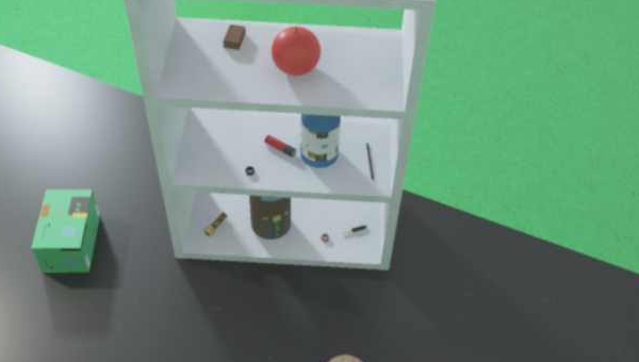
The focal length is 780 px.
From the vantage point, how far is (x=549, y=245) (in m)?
1.29

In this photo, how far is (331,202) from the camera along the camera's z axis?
131.2cm

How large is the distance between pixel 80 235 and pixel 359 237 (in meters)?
0.43

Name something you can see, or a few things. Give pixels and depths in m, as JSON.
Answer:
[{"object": "bottle", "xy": [320, 140], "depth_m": 1.087}, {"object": "block", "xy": [234, 36], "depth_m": 1.033}, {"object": "battery", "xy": [280, 146], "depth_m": 1.142}]

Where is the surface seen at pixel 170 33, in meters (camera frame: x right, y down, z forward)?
(-0.200, -0.198, 1.047)

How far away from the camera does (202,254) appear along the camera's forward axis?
124.2cm

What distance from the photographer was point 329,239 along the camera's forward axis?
1265mm

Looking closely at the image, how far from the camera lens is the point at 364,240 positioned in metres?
1.27

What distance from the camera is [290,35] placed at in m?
0.97

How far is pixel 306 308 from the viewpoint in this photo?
1.20 meters

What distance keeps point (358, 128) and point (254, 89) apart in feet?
0.81

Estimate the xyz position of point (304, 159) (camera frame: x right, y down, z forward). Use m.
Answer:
(-0.022, -0.032, 1.136)

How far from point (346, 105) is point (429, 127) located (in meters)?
1.59

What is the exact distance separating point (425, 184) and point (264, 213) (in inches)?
49.11

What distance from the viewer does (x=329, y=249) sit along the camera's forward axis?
49.28 inches
